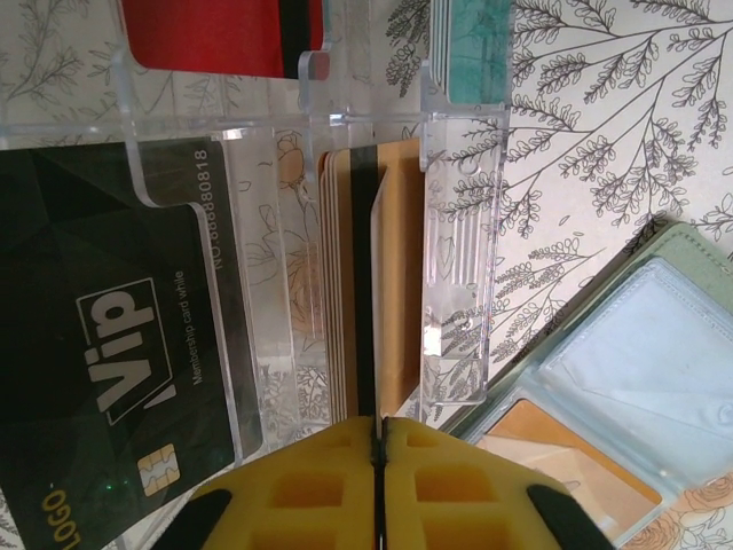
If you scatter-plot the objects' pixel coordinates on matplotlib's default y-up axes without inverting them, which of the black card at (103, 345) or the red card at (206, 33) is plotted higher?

the black card

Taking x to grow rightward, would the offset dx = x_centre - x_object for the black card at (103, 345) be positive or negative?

positive

